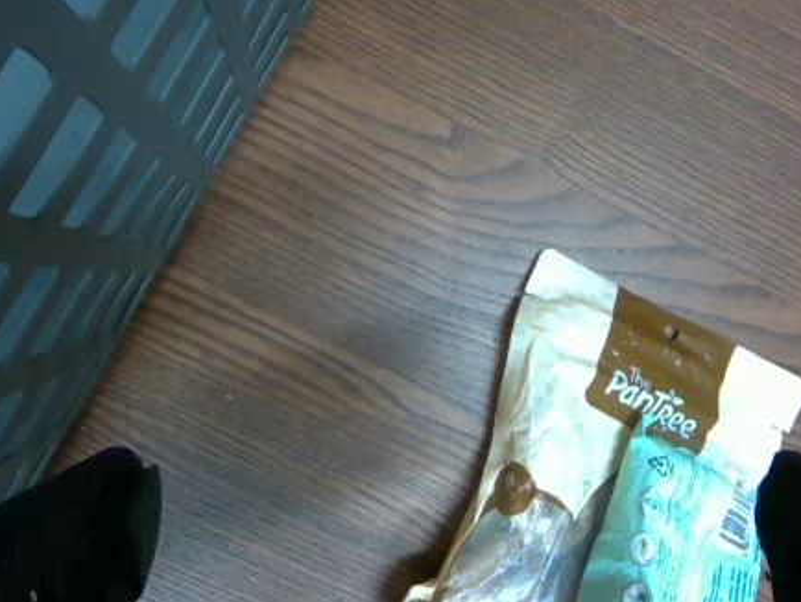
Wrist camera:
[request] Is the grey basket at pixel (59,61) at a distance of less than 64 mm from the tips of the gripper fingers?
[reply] nope
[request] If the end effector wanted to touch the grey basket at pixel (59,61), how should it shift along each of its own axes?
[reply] 71 mm to the left, then 59 mm up, then 48 mm forward
